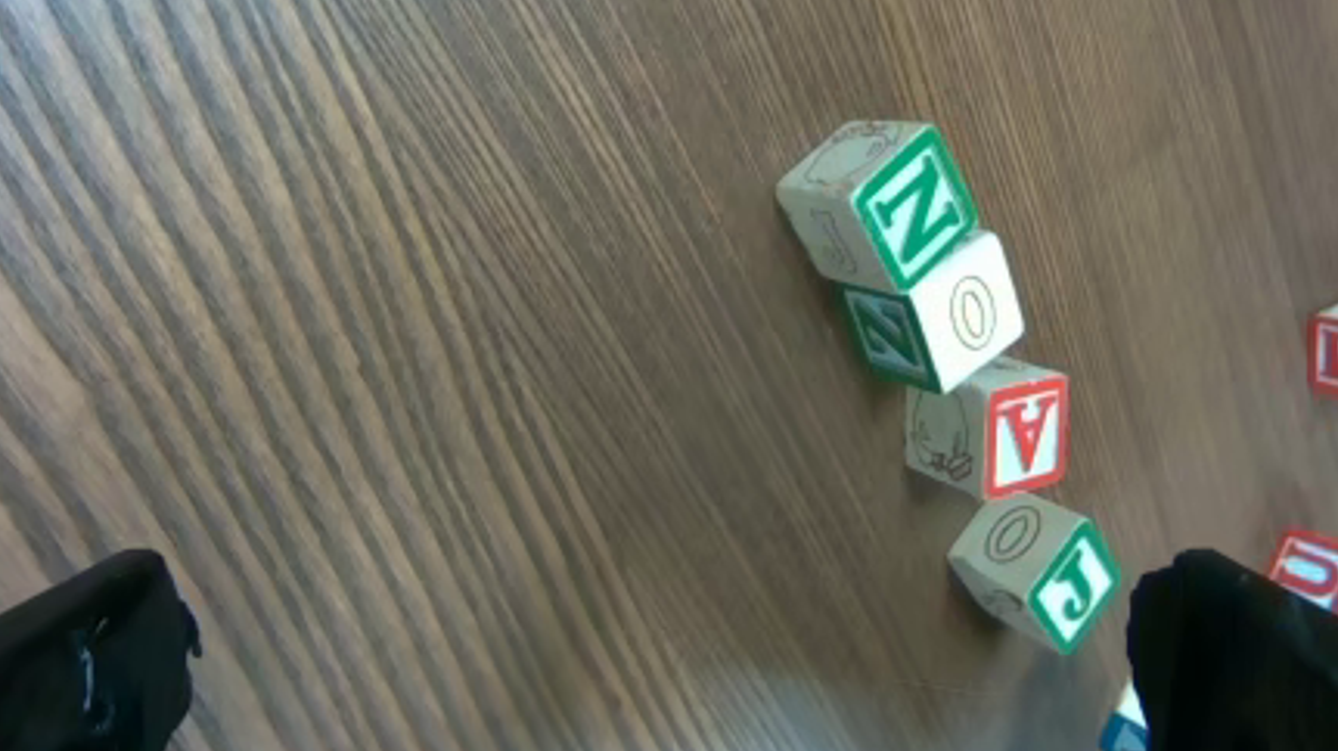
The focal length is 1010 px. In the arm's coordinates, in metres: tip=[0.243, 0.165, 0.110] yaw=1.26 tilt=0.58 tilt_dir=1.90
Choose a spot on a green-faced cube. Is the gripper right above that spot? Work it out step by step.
Green-faced cube: pixel (876, 203)
Where the gripper would land: (379, 345)
Gap right in the picture ≈ 0.102 m
Gap up in the picture ≈ 0.029 m
Picture right, in the arm's axes = (cos(yaw), sin(yaw)) = (cos(1.26), sin(1.26)) = (0.306, 0.952)
Picture up, in the arm's axes = (-sin(yaw), cos(yaw)) = (-0.952, 0.306)
Move = gap right × picture right + gap up × picture up = 0.102 × (0.306, 0.952) + 0.029 × (-0.952, 0.306) = (0.004, 0.106) m
Goal = tip + move = (0.243, 0.165) + (0.004, 0.106) = (0.247, 0.271) m
Distance to move = √(0.004² + 0.106²) = 0.106 m
Lined up (within 0.02 m)? 0.106 ≥ 0.02, so no
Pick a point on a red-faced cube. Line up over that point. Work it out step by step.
Red-faced cube: pixel (988, 429)
Where the gripper would land: (379, 345)
Gap right in the picture ≈ 0.141 m
Gap up in the picture ≈ -0.029 m
Picture right, in the arm's axes = (cos(yaw), sin(yaw)) = (cos(1.26), sin(1.26)) = (0.306, 0.952)
Picture up, in the arm's axes = (-sin(yaw), cos(yaw)) = (-0.952, 0.306)
Move = gap right × picture right + gap up × picture up = 0.141 × (0.306, 0.952) + (-0.029) × (-0.952, 0.306) = (0.071, 0.125) m
Goal = tip + move = (0.243, 0.165) + (0.071, 0.125) = (0.314, 0.290) m
Distance to move = √(0.071² + 0.125²) = 0.144 m
Already lined up (within 0.02 m)? 0.144 ≥ 0.02, so no
